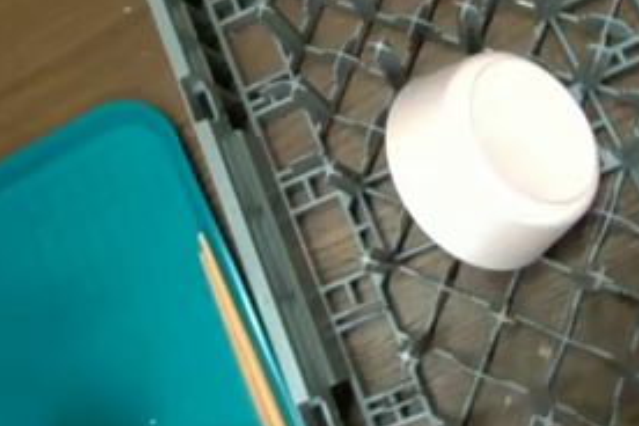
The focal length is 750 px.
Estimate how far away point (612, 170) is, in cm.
45.5
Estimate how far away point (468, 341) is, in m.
0.46
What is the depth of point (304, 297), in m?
0.45
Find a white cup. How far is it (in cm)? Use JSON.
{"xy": [494, 153], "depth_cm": 36.6}
